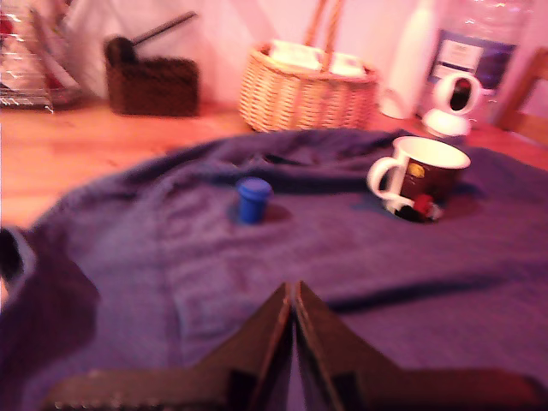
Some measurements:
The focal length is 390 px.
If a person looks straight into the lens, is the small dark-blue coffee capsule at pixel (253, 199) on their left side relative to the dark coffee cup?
No
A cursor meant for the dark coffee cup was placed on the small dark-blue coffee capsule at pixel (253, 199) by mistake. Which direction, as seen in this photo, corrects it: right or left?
Right
